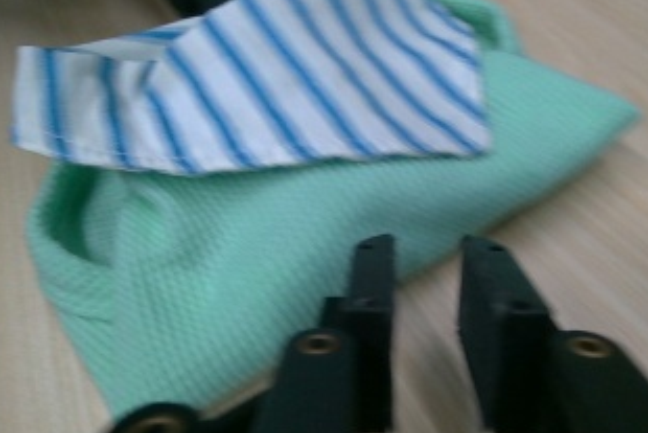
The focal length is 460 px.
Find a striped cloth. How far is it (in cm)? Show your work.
Position in the image: (264, 82)
Edge pixels: (15, 96), (480, 65)
Apparent size = √((480 − 15)² + (96 − 65)²) = 466 px
True size ≈ 13.3 cm
Distance = focal length × true size / apparent size = 460 × 13.3 / 466 = 13.1 cm
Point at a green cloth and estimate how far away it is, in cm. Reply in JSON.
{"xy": [256, 270], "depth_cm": 10.0}
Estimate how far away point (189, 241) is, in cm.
10.9
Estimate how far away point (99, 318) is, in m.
0.127
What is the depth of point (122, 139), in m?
0.127
